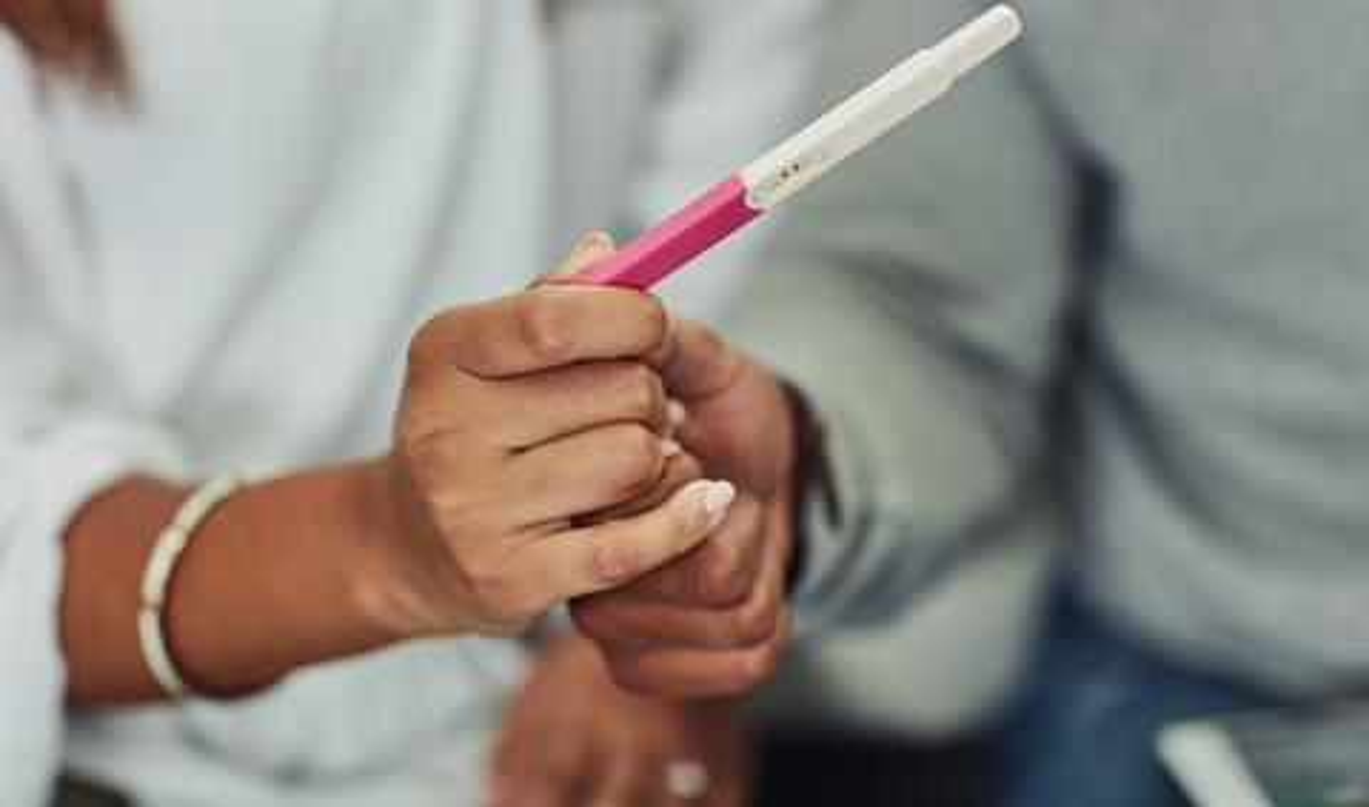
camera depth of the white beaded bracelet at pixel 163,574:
100 centimetres.
